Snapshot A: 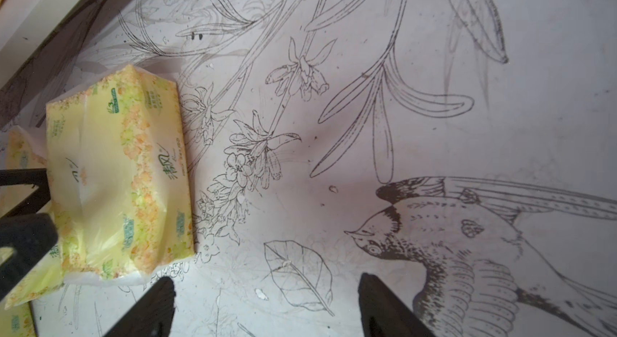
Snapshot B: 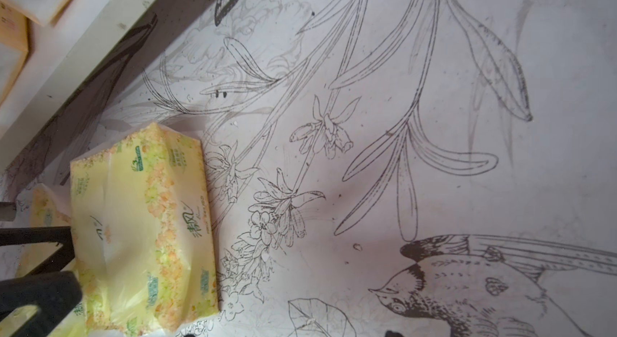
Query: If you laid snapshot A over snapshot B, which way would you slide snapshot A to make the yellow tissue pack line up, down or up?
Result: down
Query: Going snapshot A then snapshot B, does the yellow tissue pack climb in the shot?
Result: no
